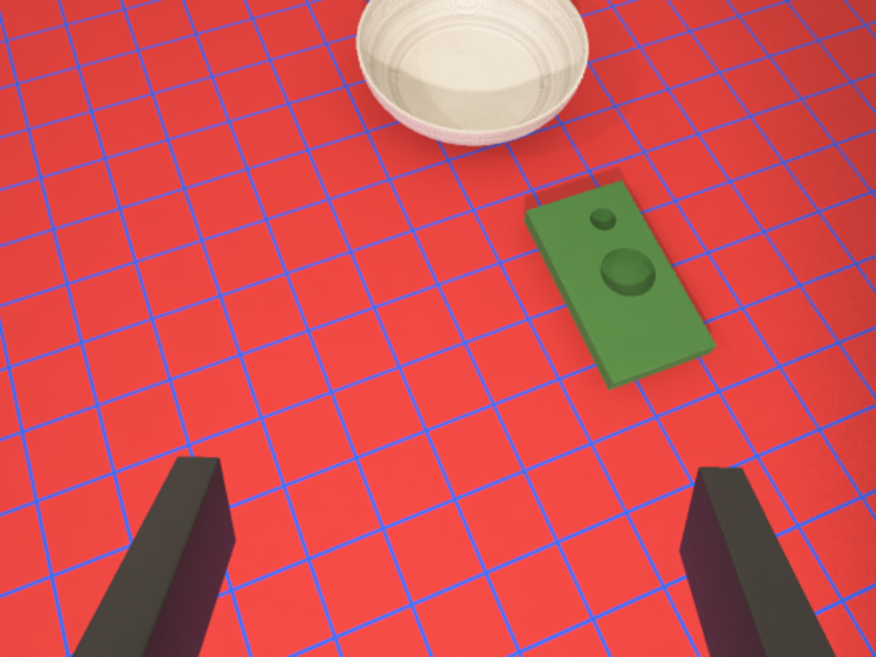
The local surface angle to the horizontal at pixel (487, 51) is 0 degrees.
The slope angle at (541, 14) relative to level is 56 degrees.
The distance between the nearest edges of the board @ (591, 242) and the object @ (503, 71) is 33 mm.
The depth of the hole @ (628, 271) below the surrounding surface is 6 mm.
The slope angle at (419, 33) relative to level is 36 degrees.
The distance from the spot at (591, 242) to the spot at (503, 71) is 108 mm.
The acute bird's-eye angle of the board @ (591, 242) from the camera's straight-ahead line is 24 degrees.
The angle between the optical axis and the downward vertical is 25 degrees.
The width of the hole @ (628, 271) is 24 mm.
